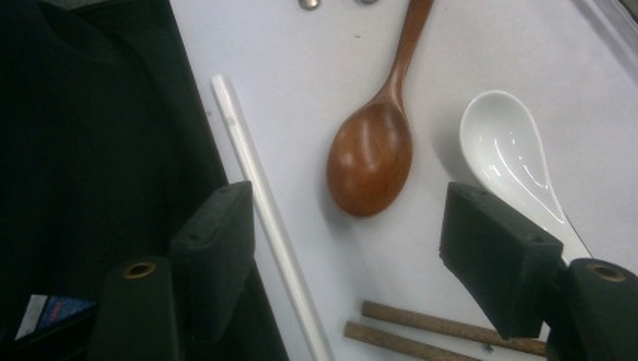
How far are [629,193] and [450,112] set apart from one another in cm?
10.1

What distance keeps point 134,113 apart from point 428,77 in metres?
0.186

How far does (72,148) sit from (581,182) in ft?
0.969

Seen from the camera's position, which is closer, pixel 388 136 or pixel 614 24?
pixel 388 136

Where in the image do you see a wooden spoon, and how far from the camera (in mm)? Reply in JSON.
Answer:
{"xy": [372, 151], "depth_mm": 160}

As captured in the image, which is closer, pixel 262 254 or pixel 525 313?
pixel 525 313

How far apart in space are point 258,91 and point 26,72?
14.5 centimetres

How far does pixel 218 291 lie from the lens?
0.070 metres

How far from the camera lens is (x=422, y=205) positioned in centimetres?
17.1

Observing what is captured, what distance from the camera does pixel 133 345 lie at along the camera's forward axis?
0.158 feet

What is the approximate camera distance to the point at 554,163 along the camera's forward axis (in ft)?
0.579

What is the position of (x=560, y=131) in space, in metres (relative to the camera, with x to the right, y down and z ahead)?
(0.135, -0.027, 0.181)

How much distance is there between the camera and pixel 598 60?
193 millimetres

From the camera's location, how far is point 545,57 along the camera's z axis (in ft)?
0.638

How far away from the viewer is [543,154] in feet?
0.543

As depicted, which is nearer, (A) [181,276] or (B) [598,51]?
(A) [181,276]

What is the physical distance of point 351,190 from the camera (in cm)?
15.2

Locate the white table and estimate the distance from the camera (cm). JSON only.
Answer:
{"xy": [301, 83], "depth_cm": 19.2}

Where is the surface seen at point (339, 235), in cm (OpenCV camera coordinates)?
(1.1, 2.8, 16.8)

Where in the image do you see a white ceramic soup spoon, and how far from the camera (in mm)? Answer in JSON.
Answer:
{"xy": [509, 154], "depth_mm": 164}
